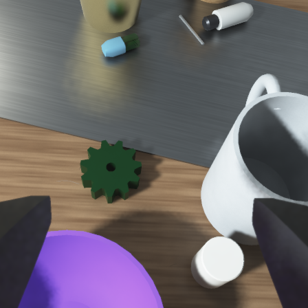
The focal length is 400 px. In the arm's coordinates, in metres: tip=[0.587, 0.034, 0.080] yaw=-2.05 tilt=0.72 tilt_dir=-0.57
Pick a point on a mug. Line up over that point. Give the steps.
Mug: pixel (278, 157)
Spot straight below the gripper: (134, 270)
Error right in the image ≈ 0.112 m
Error up in the image ≈ 0.091 m
Image right, in the arm's axes = (cos(yaw), sin(yaw)) = (cos(-2.05), sin(-2.05)) = (-0.461, -0.887)
Image up, in the arm's axes = (-sin(yaw), cos(yaw)) = (0.887, -0.461)
Move = error right × image right + error up × image up = 0.112 × (-0.461, -0.887) + 0.091 × (0.887, -0.461) = (0.029, -0.141) m
Goal = tip + move = (0.587, 0.034) + (0.029, -0.141) = (0.616, -0.107) m
Length of the move = √(0.029² + (-0.141)²) = 0.144 m
Lined up before the move (within 0.02 m)? 0.144 ≥ 0.02, so no
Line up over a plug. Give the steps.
Plug: pixel (120, 44)
Spot straight below the gripper: (134, 270)
Error right in the image ≈ -0.017 m
Error up in the image ≈ 0.202 m
Image right, in the arm's axes = (cos(yaw), sin(yaw)) = (cos(-2.05), sin(-2.05)) = (-0.461, -0.887)
Image up, in the arm's axes = (-sin(yaw), cos(yaw)) = (0.887, -0.461)
Move = error right × image right + error up × image up = -0.017 × (-0.461, -0.887) + 0.202 × (0.887, -0.461) = (0.187, -0.078) m
Goal = tip + move = (0.587, 0.034) + (0.187, -0.078) = (0.774, -0.044) m
Length of the move = √(0.187² + (-0.078)²) = 0.203 m
Lined up before the move (within 0.02 m)? 0.203 ≥ 0.02, so no
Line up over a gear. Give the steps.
Gear: pixel (109, 179)
Spot straight below the gripper: (134, 270)
Error right in the image ≈ -0.021 m
Error up in the image ≈ 0.070 m
Image right, in the arm's axes = (cos(yaw), sin(yaw)) = (cos(-2.05), sin(-2.05)) = (-0.461, -0.887)
Image up, in the arm's axes = (-sin(yaw), cos(yaw)) = (0.887, -0.461)
Move = error right × image right + error up × image up = -0.021 × (-0.461, -0.887) + 0.070 × (0.887, -0.461) = (0.072, -0.014) m
Goal = tip + move = (0.587, 0.034) + (0.072, -0.014) = (0.659, 0.020) m
Length of the move = √(0.072² + (-0.014)²) = 0.073 m
Lined up before the move (within 0.02 m)? 0.073 ≥ 0.02, so no
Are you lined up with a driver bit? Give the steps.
Driver bit: pixel (191, 29)
Spot straight below the gripper: (134, 270)
Error right in the image ≈ 0.050 m
Error up in the image ≈ 0.235 m
Image right, in the arm's axes = (cos(yaw), sin(yaw)) = (cos(-2.05), sin(-2.05)) = (-0.461, -0.887)
Image up, in the arm's axes = (-sin(yaw), cos(yaw)) = (0.887, -0.461)
Move = error right × image right + error up × image up = 0.050 × (-0.461, -0.887) + 0.235 × (0.887, -0.461) = (0.185, -0.153) m
Goal = tip + move = (0.587, 0.034) + (0.185, -0.153) = (0.772, -0.119) m
Length of the move = √(0.185² + (-0.153)²) = 0.240 m
Lined up (within 0.02 m)? 0.240 ≥ 0.02, so no
